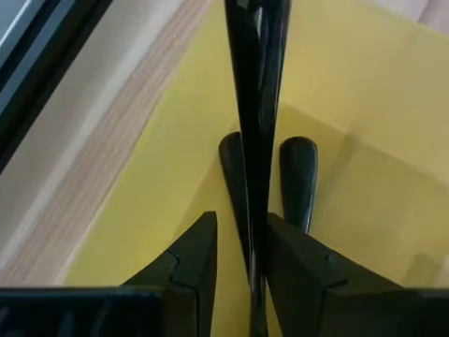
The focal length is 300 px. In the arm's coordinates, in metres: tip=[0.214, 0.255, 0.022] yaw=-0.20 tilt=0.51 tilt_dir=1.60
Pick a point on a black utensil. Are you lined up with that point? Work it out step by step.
Black utensil: pixel (252, 103)
Spot straight below the gripper: (242, 223)
Gap right in the picture ≈ 0.004 m
Gap up in the picture ≈ 0.034 m
Picture right, in the arm's axes = (cos(yaw), sin(yaw)) = (cos(-0.20), sin(-0.20)) = (0.980, -0.199)
Picture up, in the arm's axes = (-sin(yaw), cos(yaw)) = (0.199, 0.980)
Move = gap right × picture right + gap up × picture up = 0.004 × (0.980, -0.199) + 0.034 × (0.199, 0.980) = (0.011, 0.033) m
Target = tip + move = (0.214, 0.255) + (0.011, 0.033) = (0.225, 0.288) m
Distance to move = √(0.011² + 0.033²) = 0.035 m
Lined up (within 0.02 m)? 0.035 ≥ 0.02, so no
